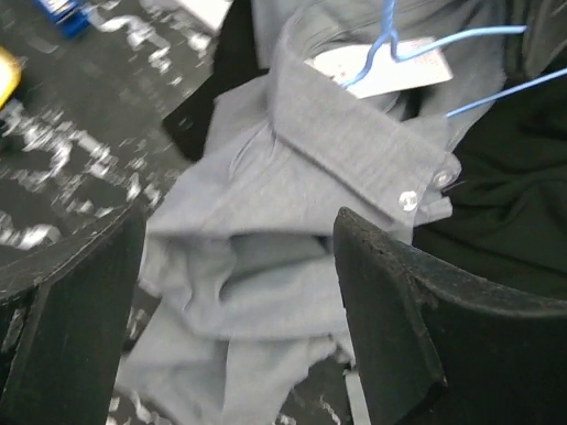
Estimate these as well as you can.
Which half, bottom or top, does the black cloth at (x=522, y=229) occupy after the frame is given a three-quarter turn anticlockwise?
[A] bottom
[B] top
A
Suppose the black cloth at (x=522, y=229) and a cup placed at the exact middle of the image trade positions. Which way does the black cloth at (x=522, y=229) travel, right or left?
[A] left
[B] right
A
